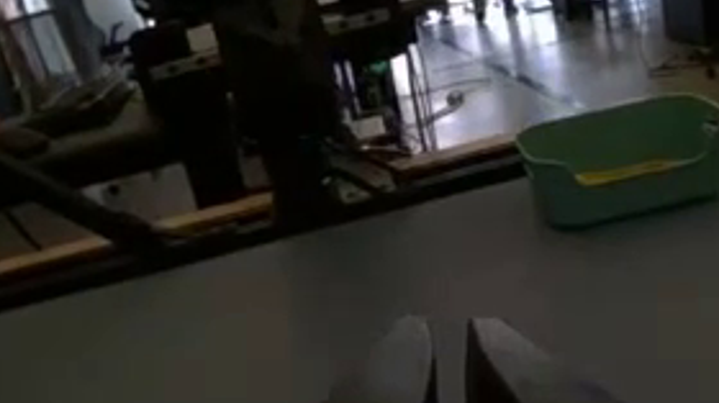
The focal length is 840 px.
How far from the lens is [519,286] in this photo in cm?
56.1

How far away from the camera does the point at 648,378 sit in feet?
1.399

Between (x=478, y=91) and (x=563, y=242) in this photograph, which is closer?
(x=563, y=242)

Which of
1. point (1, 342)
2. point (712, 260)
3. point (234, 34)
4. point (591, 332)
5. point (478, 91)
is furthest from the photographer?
point (478, 91)

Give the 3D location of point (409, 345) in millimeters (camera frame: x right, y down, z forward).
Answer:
(6, 17, 96)

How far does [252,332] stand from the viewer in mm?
589

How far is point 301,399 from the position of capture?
488 mm

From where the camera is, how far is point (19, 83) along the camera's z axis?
4.866 m

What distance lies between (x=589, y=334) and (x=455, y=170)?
0.368 metres

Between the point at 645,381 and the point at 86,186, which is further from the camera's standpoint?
the point at 86,186

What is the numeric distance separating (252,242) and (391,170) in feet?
0.504

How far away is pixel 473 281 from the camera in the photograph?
587 mm

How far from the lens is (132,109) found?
127.4 centimetres

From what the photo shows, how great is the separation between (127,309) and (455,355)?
0.314 meters

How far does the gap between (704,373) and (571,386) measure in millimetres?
374

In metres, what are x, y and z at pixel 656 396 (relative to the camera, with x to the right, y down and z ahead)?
(0.147, 0.097, 0.410)

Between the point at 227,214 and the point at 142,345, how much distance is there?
0.238m

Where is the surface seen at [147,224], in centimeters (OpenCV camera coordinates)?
(-19.2, 2.1, 76.5)

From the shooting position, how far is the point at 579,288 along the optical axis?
1.761 ft

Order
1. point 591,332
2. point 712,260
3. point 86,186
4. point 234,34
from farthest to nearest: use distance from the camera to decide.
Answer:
1. point 86,186
2. point 234,34
3. point 712,260
4. point 591,332

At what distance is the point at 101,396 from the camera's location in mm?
553

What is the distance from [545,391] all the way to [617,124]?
658mm
